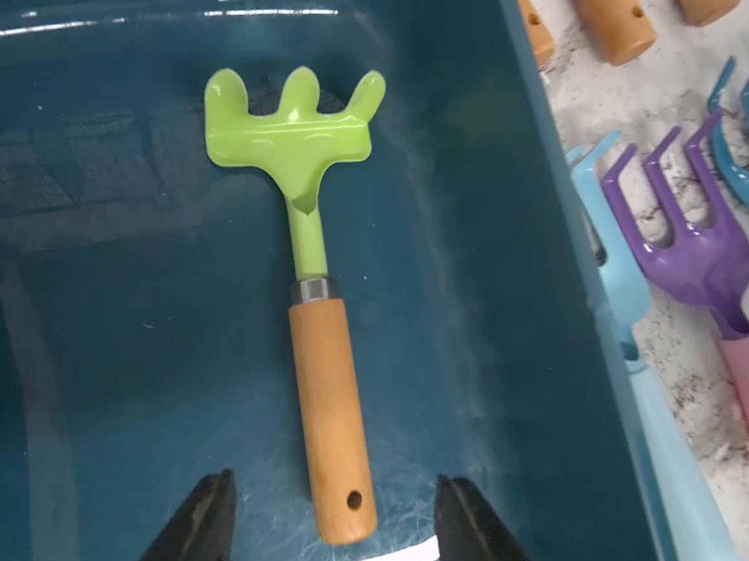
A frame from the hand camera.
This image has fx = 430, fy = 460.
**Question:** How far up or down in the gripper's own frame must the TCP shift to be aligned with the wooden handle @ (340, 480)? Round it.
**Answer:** 5 centimetres down.

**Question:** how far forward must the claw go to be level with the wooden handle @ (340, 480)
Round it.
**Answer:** 4 centimetres.

